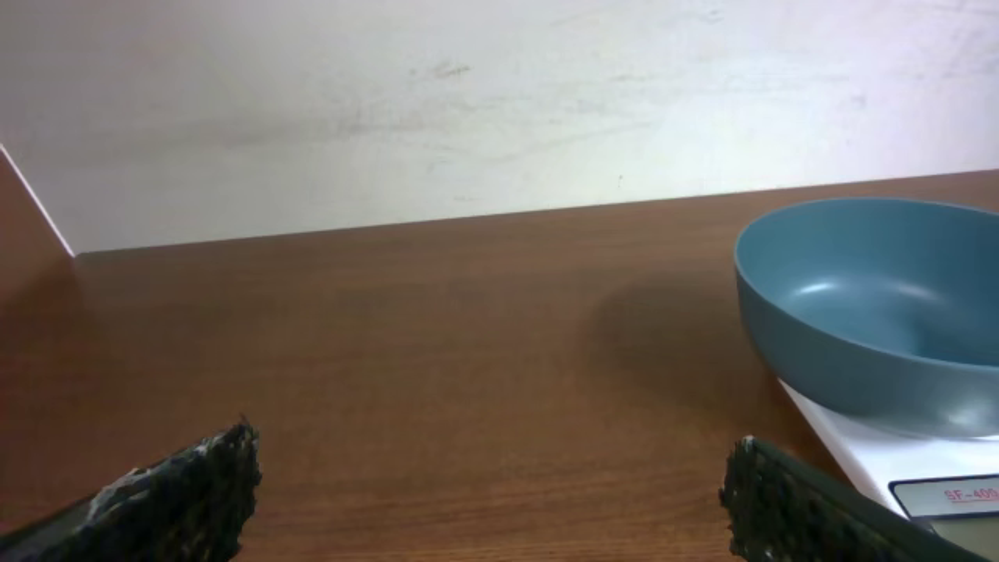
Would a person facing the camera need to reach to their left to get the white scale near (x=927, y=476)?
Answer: Yes
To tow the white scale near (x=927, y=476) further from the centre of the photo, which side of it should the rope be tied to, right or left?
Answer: Right
